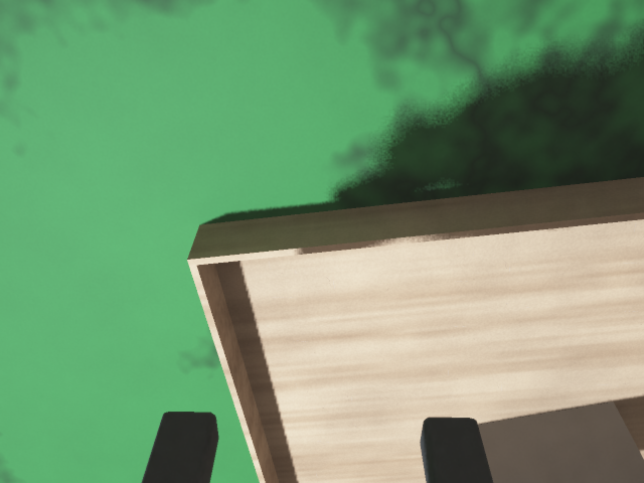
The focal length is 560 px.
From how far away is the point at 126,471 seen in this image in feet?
0.855

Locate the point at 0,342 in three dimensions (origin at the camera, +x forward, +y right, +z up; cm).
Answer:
(21.6, -12.3, -3.9)

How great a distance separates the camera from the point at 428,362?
0.215m

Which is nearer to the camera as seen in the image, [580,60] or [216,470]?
[580,60]

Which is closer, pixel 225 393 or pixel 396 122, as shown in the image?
pixel 396 122

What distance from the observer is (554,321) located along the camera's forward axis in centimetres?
20.3

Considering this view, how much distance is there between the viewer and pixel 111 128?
16.6 centimetres

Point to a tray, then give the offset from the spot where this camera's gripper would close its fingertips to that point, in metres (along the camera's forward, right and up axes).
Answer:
[423,322], offset (0.074, 0.037, 0.013)

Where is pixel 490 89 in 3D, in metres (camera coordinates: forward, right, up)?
(0.159, 0.048, 0.043)

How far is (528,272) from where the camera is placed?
0.625 ft

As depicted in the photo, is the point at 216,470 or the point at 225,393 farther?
the point at 216,470

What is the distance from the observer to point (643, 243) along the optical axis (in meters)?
0.183

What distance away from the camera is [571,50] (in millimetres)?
153

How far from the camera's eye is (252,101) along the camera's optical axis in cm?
16.1

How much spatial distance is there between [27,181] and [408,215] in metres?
0.119

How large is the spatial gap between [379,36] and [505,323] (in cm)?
11.2

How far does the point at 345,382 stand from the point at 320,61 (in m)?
0.125
